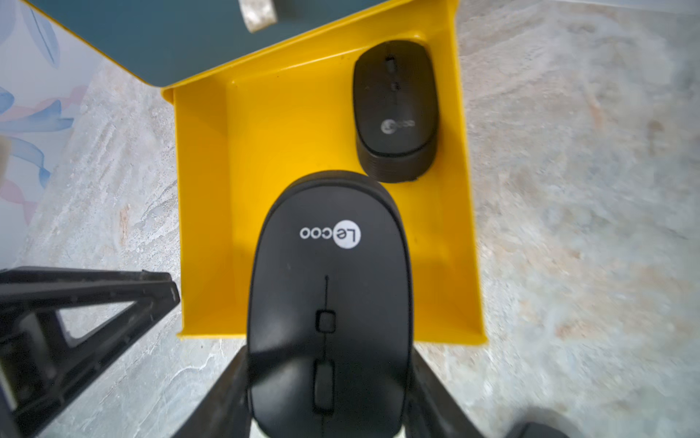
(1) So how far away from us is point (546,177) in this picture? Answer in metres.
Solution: Point (546,177) sits about 0.231 metres away.
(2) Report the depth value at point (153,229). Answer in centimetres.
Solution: Point (153,229) sits about 33.8 centimetres away.
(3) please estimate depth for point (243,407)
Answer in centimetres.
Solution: Somewhere near 7.8 centimetres.
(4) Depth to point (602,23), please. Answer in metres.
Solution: Estimated at 0.237 metres.
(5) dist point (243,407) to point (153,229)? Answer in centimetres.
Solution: 34.6 centimetres or so.
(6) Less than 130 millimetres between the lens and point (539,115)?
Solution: no
